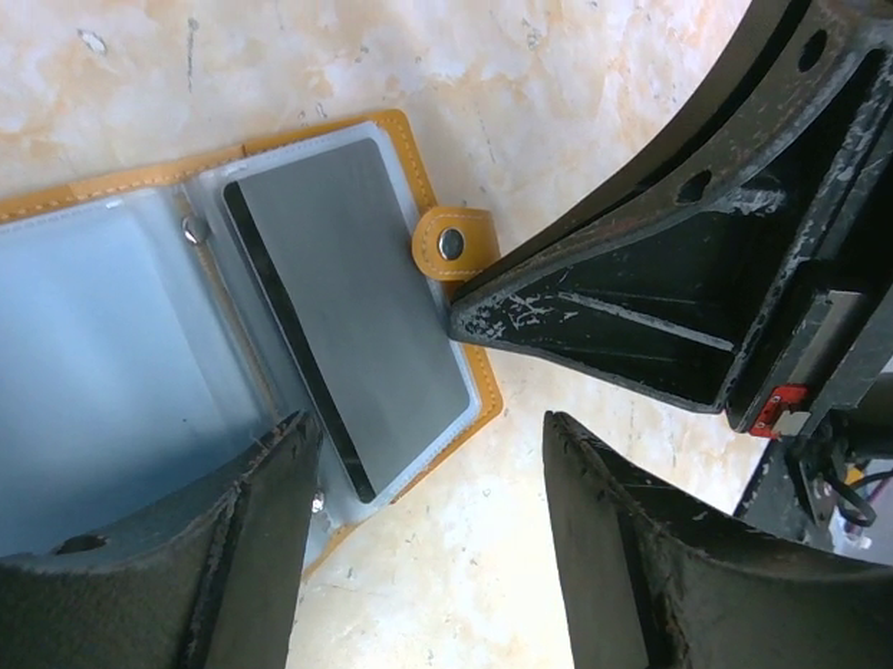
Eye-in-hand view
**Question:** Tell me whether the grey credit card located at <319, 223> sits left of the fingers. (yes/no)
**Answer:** yes

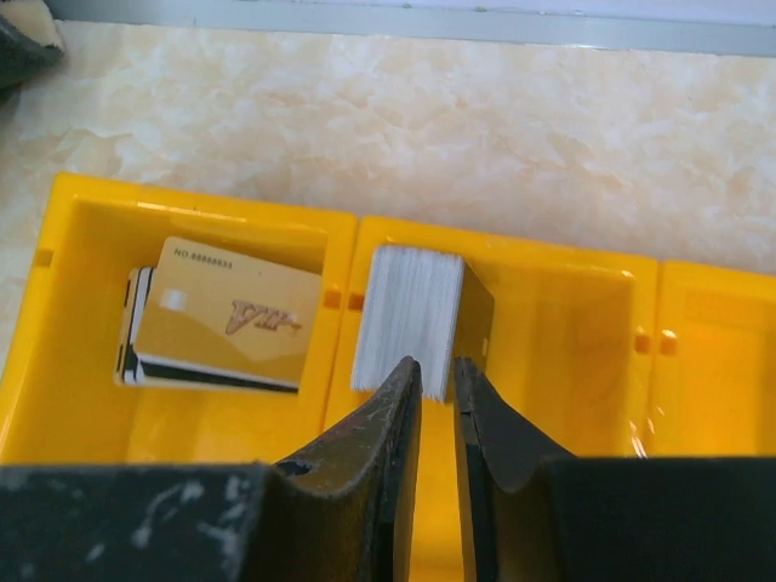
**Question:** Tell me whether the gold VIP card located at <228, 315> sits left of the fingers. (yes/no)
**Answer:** yes

